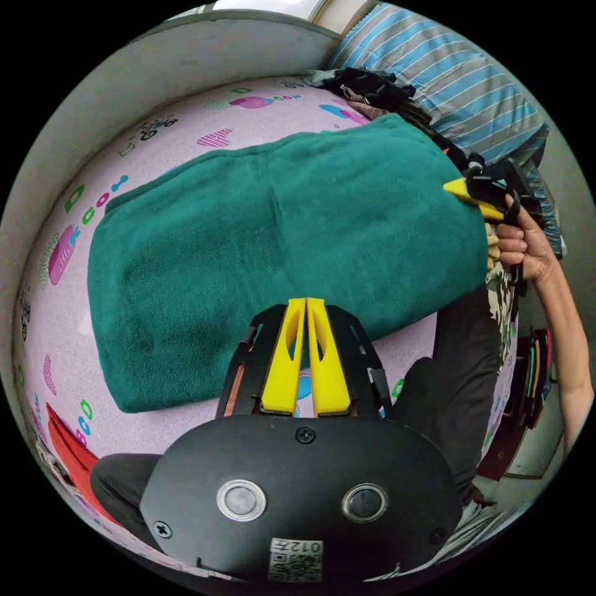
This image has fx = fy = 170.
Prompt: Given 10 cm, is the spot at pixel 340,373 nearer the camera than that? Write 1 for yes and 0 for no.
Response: 1

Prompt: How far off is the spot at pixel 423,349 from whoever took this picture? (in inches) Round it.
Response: 13 in

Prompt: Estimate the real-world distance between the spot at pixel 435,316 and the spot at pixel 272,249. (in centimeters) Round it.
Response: 39 cm

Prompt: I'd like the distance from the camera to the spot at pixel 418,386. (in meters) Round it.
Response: 0.27 m

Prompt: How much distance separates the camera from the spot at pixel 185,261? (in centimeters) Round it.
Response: 19 cm

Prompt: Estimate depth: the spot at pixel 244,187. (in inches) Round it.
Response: 9 in

